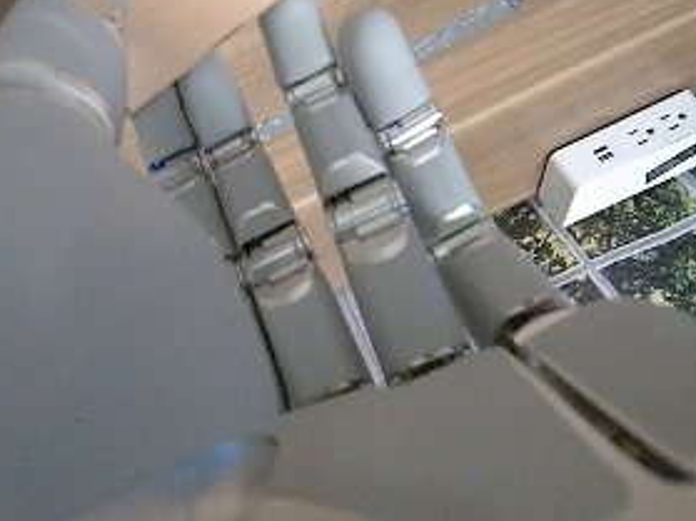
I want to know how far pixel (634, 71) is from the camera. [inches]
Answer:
21.2
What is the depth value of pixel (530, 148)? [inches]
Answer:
22.3
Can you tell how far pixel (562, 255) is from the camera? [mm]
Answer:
626
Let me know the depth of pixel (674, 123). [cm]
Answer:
58.0
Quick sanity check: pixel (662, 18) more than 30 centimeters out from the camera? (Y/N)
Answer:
Y
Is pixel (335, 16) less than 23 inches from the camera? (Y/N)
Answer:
Y
